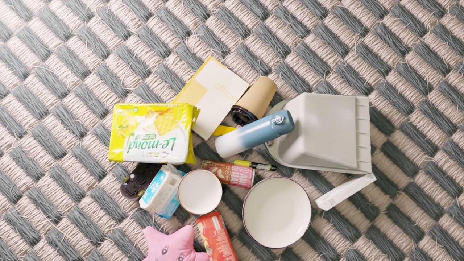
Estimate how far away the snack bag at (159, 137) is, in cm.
87.6
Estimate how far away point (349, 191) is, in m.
0.881
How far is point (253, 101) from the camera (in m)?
0.879
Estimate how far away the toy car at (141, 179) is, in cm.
91.8
